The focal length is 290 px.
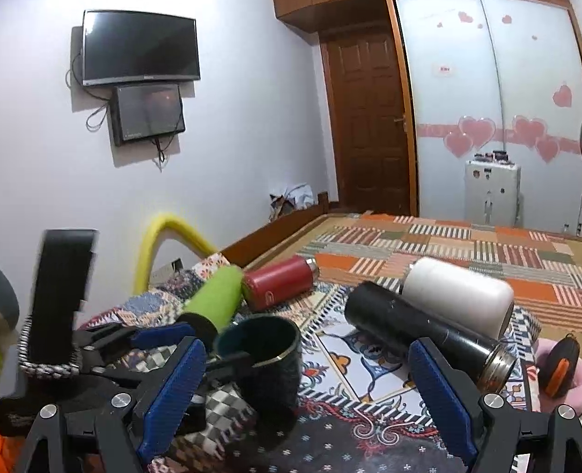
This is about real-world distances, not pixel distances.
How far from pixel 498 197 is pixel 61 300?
6.295 ft

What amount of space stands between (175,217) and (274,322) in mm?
1341

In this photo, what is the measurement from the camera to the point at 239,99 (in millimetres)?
1841

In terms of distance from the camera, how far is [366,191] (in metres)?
2.902

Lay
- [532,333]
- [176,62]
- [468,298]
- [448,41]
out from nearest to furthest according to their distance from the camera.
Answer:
[468,298]
[532,333]
[176,62]
[448,41]

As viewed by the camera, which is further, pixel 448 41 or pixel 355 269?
pixel 448 41

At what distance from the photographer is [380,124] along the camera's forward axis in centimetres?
257.6

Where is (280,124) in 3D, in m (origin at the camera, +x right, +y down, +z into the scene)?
(-0.098, -0.939, 2.278)

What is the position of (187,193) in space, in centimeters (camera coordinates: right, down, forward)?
(-58.4, -25.1, 154.8)

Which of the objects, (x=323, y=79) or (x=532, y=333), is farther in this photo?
(x=323, y=79)

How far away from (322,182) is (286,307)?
2.648 metres

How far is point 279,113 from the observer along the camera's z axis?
2.258 metres

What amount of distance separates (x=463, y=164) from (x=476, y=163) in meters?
0.373

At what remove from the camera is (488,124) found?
5.219ft

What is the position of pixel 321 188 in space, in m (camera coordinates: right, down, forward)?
(0.312, -0.498, 2.964)

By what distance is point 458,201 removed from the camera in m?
1.918

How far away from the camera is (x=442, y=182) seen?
1.943m

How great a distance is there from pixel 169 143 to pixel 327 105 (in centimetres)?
194.2

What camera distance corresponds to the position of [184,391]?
85 mm

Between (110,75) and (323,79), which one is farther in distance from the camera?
(323,79)

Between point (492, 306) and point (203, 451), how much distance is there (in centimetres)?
33.0

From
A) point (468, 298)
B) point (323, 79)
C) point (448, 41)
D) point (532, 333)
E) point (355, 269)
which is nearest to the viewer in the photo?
point (468, 298)

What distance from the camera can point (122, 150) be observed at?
1.171 metres
